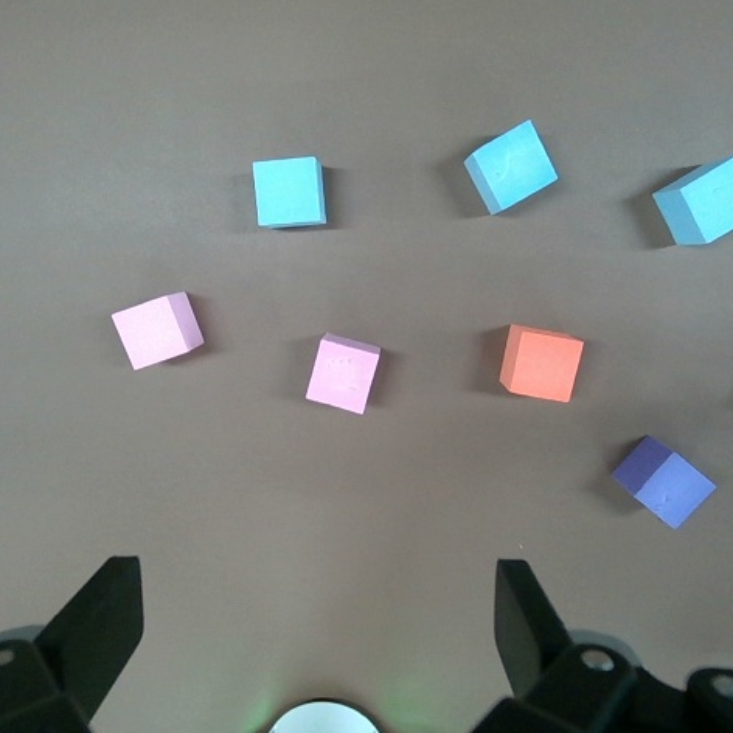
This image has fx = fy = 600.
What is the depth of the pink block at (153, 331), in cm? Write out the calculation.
Actual size ≈ 7.7 cm
Opposite edges: (123, 343), (194, 317)
Size in the image = sqrt((194 - 123)^2 + (343 - 317)^2) = 76 px
Depth = focal length * actual size / size in the image = 600 * 7.7 / 76 = 60.8 cm
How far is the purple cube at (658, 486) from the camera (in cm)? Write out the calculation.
Actual size ≈ 5.9 cm
Opposite edges: (644, 503), (683, 458)
Size in the image = sqrt((683 - 644)^2 + (503 - 458)^2) = 60 px
Depth = focal length * actual size / size in the image = 600 * 5.9 / 60 = 59.0 cm
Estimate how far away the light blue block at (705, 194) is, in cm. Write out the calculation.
Actual size ≈ 6.5 cm
Opposite edges: (694, 171), (725, 233)
Size in the image = sqrt((725 - 694)^2 + (233 - 171)^2) = 69 px
Depth = focal length * actual size / size in the image = 600 * 6.5 / 69 = 56.5 cm
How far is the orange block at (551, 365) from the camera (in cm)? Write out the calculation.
Actual size ≈ 6.9 cm
Opposite edges: (505, 357), (577, 370)
Size in the image = sqrt((577 - 505)^2 + (370 - 357)^2) = 73 px
Depth = focal length * actual size / size in the image = 600 * 6.9 / 73 = 56.7 cm
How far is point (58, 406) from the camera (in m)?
0.681
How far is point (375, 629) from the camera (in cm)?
71.5
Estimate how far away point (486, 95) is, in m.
0.601
